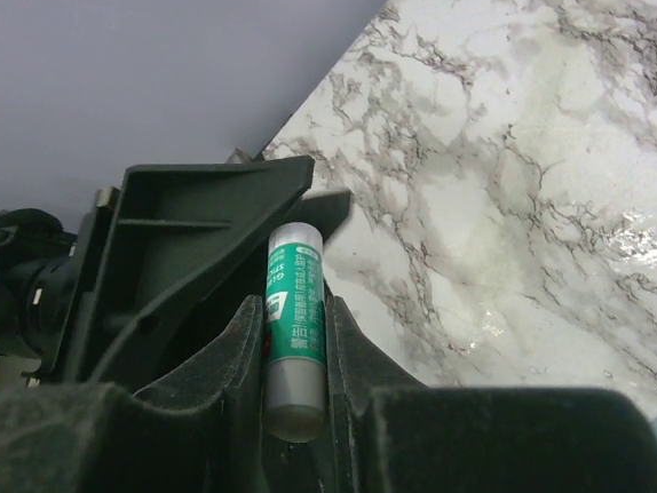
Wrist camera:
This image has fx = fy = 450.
- How far does the camera sit from the spot at pixel (435, 373) (metres)? Number only.
= 0.352
- How far does the camera sit from the spot at pixel (386, 113) (metres)? Number only.
= 0.466
- How far does the camera sit from the spot at pixel (260, 174) (metres)? Number only.
= 0.162
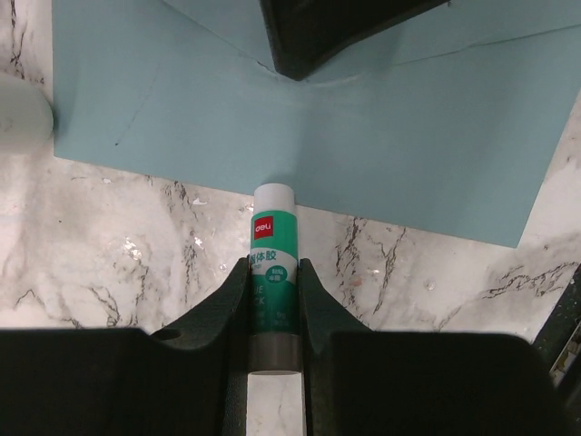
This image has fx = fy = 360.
- How far does the camera sit from the spot at pixel (340, 335) (metres)? Number only.
= 0.037
- How far does the camera sit from the spot at pixel (142, 184) (metres)? Number only.
= 0.169
- How far does the camera sit from the spot at pixel (280, 182) (metres)? Number only.
= 0.161
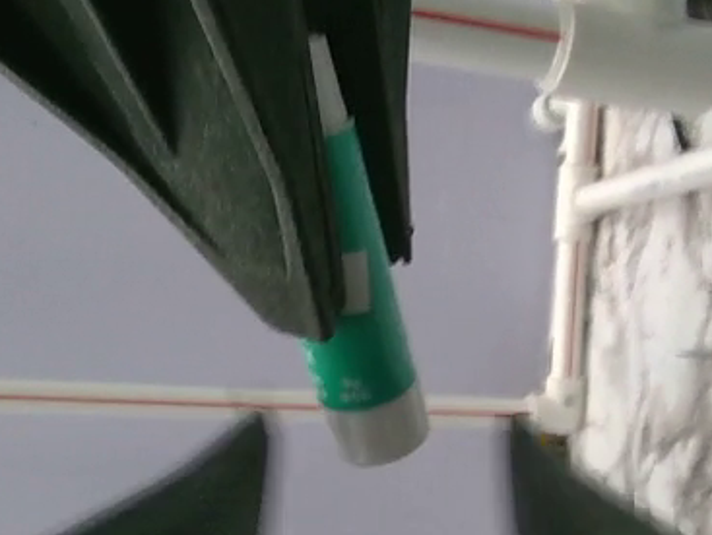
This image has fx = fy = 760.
- How far does the camera sit from the spot at pixel (683, 256) (metres)? Number only.
= 0.496
- How far does the camera sit from the spot at pixel (303, 68) (metres)? Number only.
= 0.103
- How far does the camera sit from the spot at pixel (297, 185) (metres)? Number only.
= 0.109
